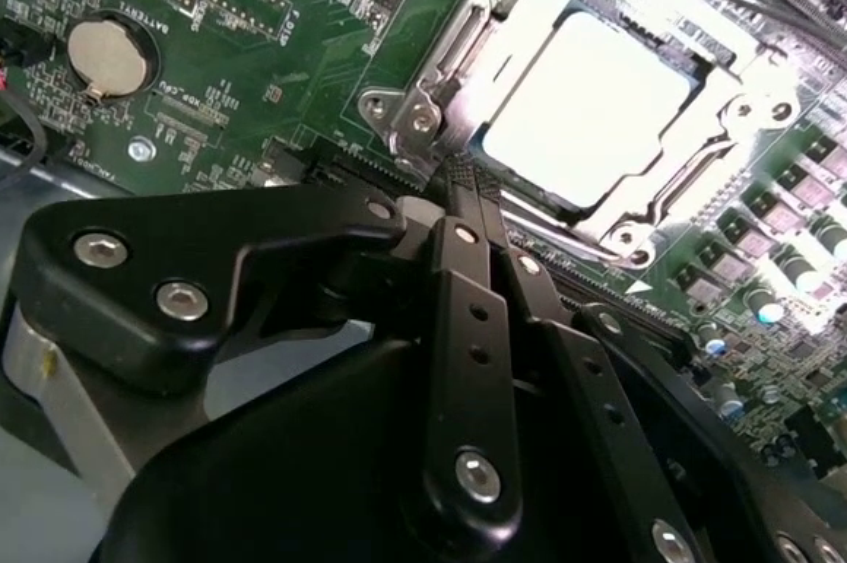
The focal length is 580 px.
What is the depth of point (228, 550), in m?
0.052
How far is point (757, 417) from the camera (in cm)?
21.8
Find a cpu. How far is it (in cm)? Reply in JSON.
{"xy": [592, 107], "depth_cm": 14.8}
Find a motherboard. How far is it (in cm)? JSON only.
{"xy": [243, 5], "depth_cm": 14.5}
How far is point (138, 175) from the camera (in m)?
0.172
